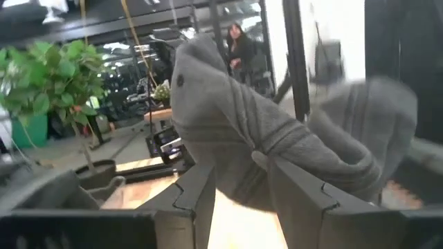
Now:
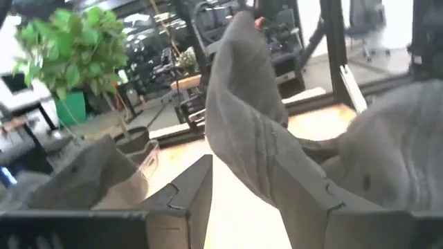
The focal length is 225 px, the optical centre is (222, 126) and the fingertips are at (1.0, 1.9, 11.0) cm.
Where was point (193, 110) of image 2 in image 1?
[165, 141]
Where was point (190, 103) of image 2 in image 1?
[161, 135]
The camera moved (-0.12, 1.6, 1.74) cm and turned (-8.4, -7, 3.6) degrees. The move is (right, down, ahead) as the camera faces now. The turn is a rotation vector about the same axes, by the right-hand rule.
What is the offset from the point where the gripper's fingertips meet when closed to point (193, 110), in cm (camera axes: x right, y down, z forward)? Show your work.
Match in image 1: (165, 141)
Lens distortion: small
Without the rotation = (165, 141) rotated by (8.4, 7, -3.6) degrees = (194, 111)
Parallax in x = 194 - 193 = 1 px, too small to triangulate
Depth ~ 35.8 cm
Right of the camera = (x - centre x) * depth / focal length = (193 - 222) * 35.8 / 225 = -4.6 cm
Down from the camera = (y - centre y) * depth / focal length = (110 - 126) * 35.8 / 225 = -2.5 cm
Offset = (right, down, depth) - fingertips = (-4.6, -2.5, 35.8) - (1.0, 1.9, 11.0) = (-5.6, -4.4, 24.8) cm
Would closing now pinch that exact spot? no
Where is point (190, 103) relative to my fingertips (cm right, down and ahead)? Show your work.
Match in image 1: (161, 135)
Lens distortion: small
Without the rotation = (161, 135) rotated by (8.4, 7, -3.6) degrees = (189, 105)
Parallax in y = 105 - 103 = 2 px, too small to triangulate
Depth ~ 35.6 cm
Right of the camera = (x - centre x) * depth / focal length = (190 - 222) * 35.6 / 225 = -5.1 cm
Down from the camera = (y - centre y) * depth / focal length = (103 - 126) * 35.6 / 225 = -3.6 cm
Offset = (right, down, depth) - fingertips = (-5.1, -3.6, 35.6) - (1.0, 1.9, 11.0) = (-6.1, -5.5, 24.6) cm
Would closing now pinch that exact spot? no
